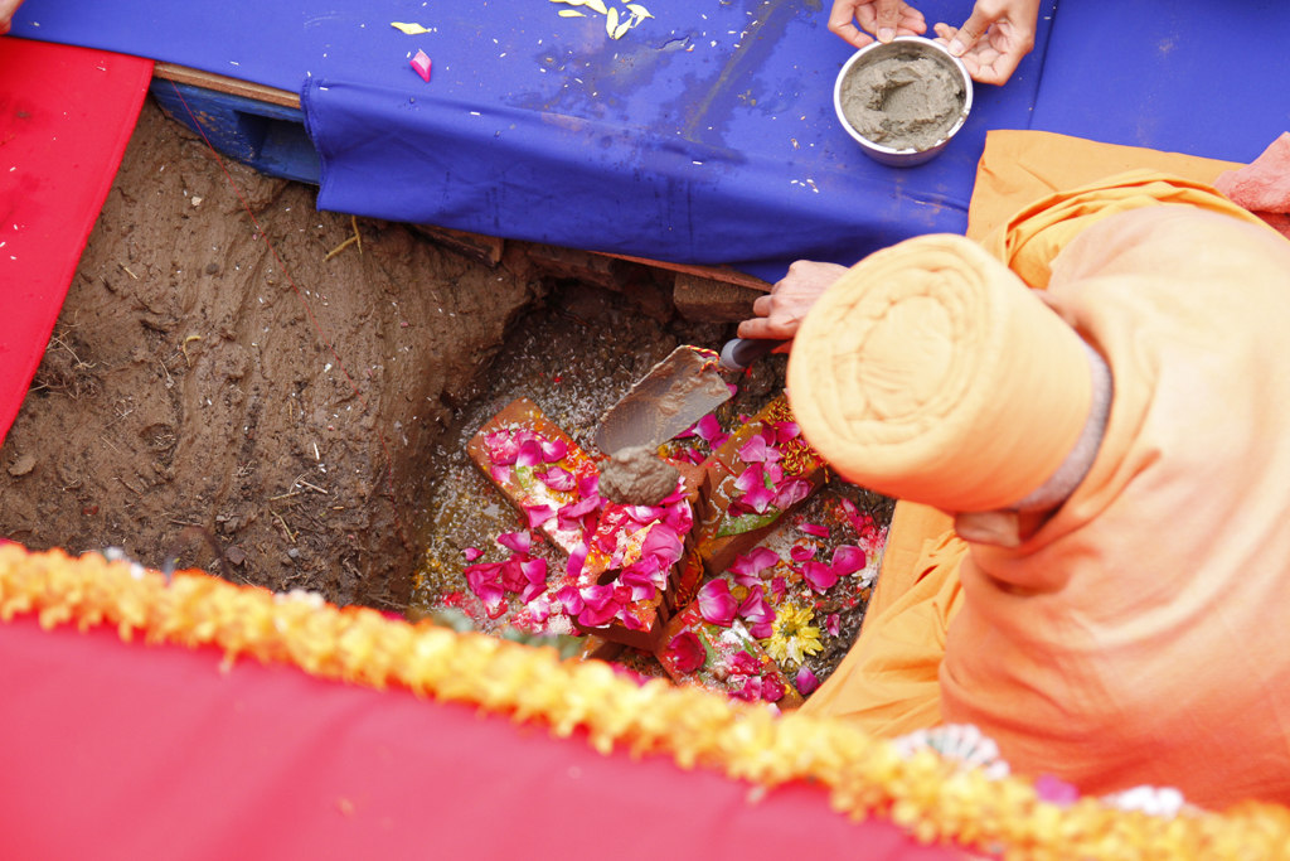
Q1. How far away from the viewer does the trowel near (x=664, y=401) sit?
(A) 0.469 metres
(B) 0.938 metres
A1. B

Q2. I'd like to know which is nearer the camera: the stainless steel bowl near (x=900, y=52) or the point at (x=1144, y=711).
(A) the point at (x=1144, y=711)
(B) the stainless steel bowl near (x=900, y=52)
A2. A

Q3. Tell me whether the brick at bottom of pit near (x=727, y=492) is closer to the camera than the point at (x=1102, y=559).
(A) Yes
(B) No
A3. B

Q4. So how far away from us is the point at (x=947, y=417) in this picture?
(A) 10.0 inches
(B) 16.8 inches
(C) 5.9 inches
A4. B

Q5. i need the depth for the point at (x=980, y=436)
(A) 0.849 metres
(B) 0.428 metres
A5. B

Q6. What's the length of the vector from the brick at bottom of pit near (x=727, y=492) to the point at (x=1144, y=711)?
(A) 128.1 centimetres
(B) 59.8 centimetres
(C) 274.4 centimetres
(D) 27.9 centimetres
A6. B

